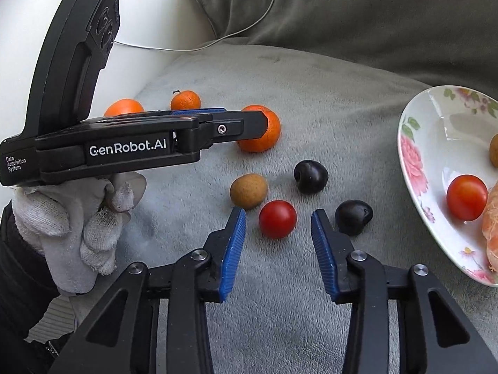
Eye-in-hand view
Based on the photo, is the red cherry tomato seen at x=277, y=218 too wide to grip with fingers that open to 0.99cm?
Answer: yes
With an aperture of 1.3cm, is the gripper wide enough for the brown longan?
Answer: no
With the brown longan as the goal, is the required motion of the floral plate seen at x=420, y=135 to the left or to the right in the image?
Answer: left
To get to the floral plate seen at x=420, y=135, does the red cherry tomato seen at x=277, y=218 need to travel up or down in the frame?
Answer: up
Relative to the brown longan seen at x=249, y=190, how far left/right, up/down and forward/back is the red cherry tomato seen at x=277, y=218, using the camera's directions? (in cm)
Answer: right: 1.9cm / down: 1.5cm / back: 1.7cm
